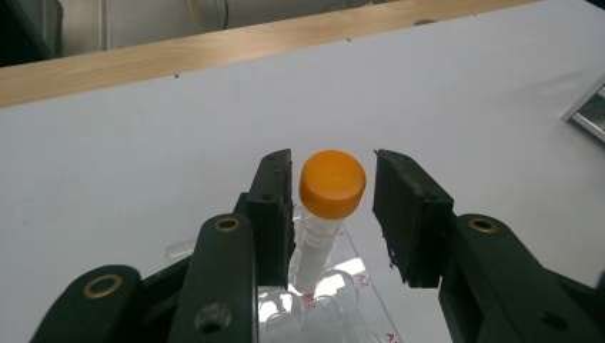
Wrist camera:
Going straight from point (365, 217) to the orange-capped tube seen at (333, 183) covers 14.6 cm.
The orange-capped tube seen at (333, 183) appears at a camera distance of 8.6 cm.
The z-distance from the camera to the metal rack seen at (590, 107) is 27.8 cm.
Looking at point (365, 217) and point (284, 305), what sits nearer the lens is point (284, 305).
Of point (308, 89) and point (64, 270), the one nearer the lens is point (64, 270).
